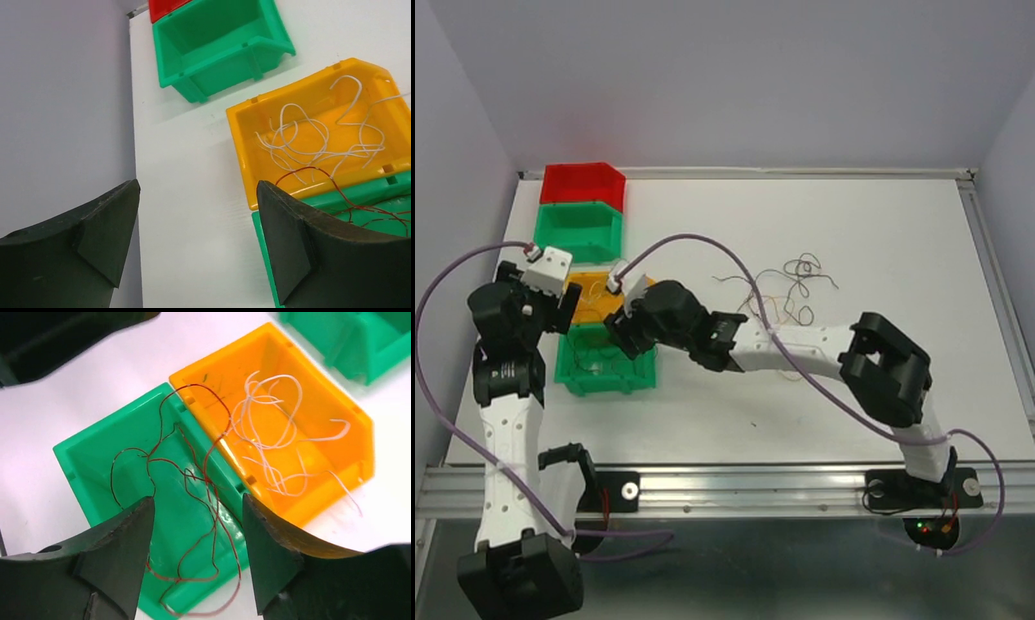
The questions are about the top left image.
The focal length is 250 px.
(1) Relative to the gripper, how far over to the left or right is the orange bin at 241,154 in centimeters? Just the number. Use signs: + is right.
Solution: 4.2
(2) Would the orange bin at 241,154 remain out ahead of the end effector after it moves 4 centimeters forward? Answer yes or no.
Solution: yes
